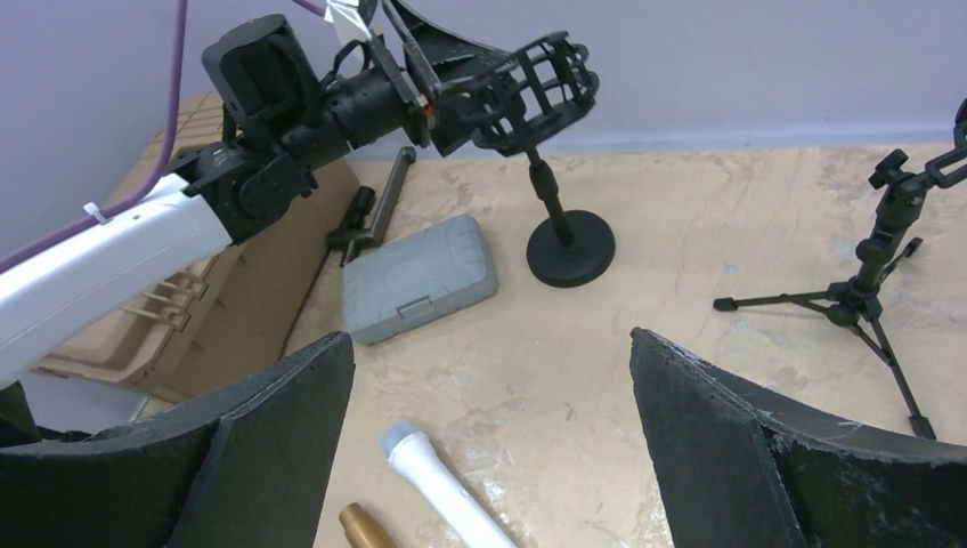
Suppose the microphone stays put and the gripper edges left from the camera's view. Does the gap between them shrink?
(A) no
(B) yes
B
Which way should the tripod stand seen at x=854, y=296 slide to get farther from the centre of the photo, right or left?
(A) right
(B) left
A
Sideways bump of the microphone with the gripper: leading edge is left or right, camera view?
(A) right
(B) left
B
